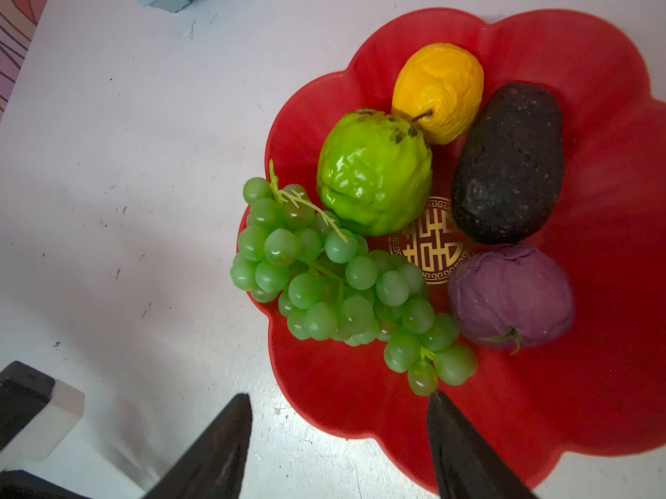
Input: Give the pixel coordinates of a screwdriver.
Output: no screwdriver visible
Input: Out of the small yellow round fruit at (439, 90) and the spot at (89, 297), which is closer in?
Output: small yellow round fruit at (439, 90)
Input: Please tell me the depth of the dull purple ball at (512, 298) as seen from the camera. In cm, please. Round it. Digits only.
Output: 13
Input: Range to the bumpy bright green fruit at (372, 173), in cm? Round it. Digits only.
Output: 15
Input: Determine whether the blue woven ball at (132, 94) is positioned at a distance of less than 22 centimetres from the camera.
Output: blue woven ball not visible
Input: Estimate the distance from the camera to the spot at (344, 478). In cm, please. Round it. Digits only.
Output: 20
